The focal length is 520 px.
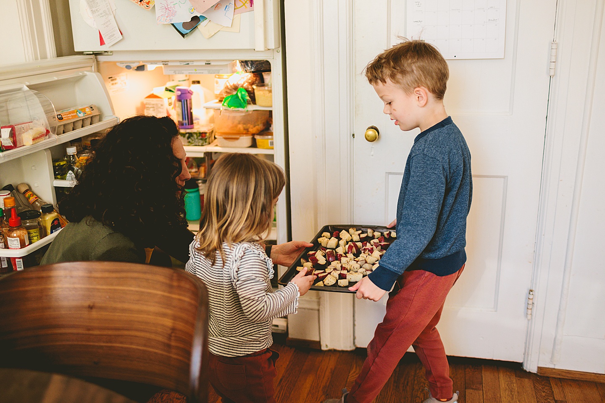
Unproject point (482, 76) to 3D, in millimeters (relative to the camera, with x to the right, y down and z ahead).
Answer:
(643, -447, 1837)

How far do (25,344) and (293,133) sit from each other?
127cm

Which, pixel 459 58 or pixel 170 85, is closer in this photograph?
pixel 459 58

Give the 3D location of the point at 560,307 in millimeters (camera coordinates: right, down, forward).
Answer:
(995, 411, 1988)

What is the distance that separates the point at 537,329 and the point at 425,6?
131cm

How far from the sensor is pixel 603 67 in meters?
1.73

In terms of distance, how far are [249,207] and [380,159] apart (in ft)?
2.69

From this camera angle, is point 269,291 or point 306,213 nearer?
point 269,291

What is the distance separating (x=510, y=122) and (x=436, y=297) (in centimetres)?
71

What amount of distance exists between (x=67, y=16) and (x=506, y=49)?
1.77m

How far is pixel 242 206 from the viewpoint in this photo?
52.5 inches

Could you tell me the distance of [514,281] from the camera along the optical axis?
2.02 meters

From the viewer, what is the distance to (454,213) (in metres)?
1.50

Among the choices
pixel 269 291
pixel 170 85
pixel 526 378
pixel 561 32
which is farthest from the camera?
pixel 170 85

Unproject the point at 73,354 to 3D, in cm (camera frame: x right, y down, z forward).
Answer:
(-46, 31, 103)

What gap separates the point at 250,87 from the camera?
229 cm

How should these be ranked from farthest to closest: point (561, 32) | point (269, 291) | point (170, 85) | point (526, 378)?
1. point (170, 85)
2. point (526, 378)
3. point (561, 32)
4. point (269, 291)

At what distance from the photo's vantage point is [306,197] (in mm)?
2111

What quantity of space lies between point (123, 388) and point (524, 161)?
1.52 m

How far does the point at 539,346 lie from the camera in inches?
80.7

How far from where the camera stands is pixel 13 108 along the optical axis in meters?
1.73

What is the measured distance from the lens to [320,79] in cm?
194
